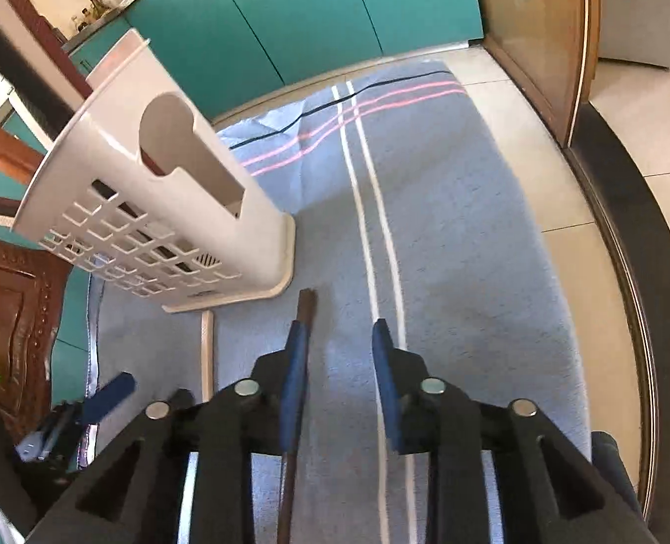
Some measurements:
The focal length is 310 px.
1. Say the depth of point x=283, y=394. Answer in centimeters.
8.3 centimeters, roughly.
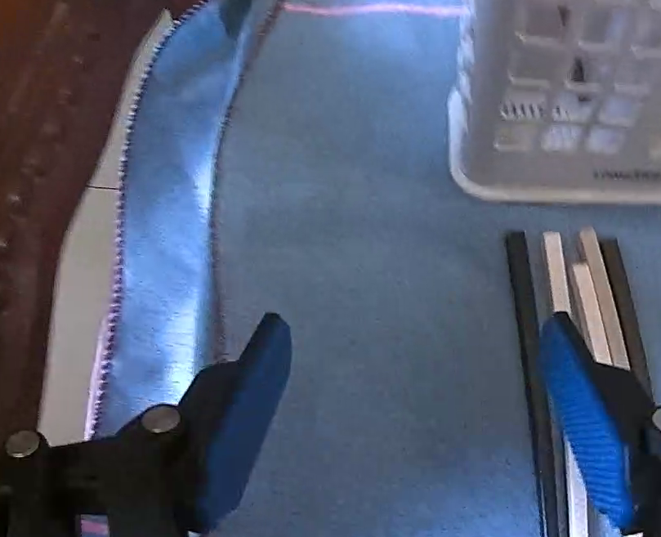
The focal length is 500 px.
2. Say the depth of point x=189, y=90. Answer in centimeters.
22.5 centimeters, roughly.
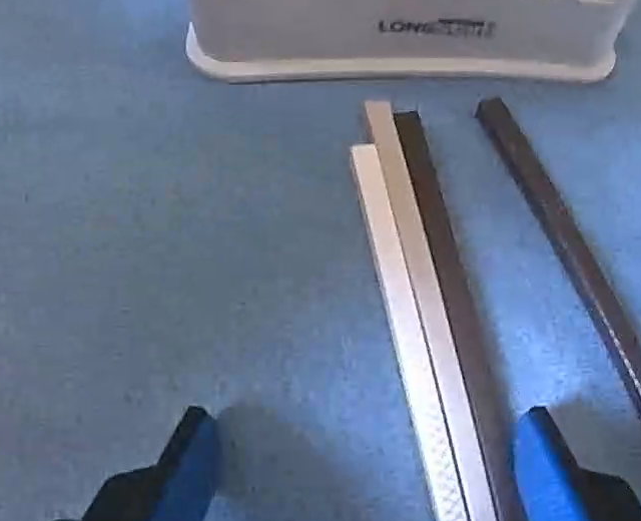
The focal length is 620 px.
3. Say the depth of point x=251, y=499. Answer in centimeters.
11.7 centimeters, roughly.
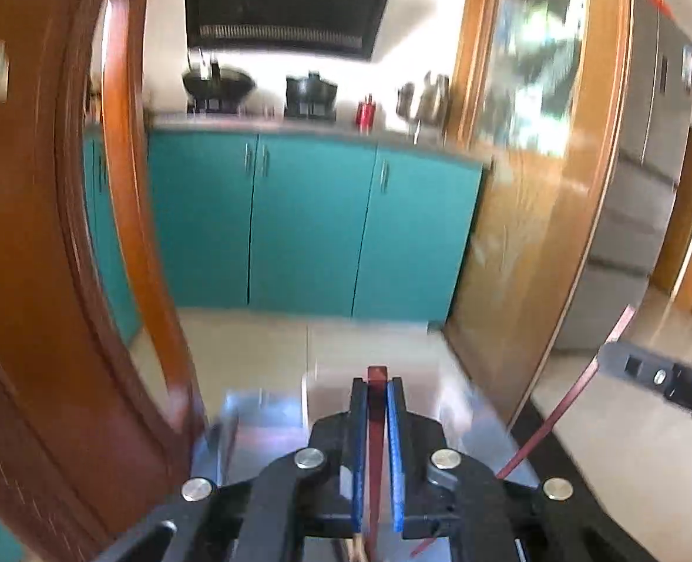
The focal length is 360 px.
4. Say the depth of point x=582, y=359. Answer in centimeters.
149.1 centimeters, roughly.
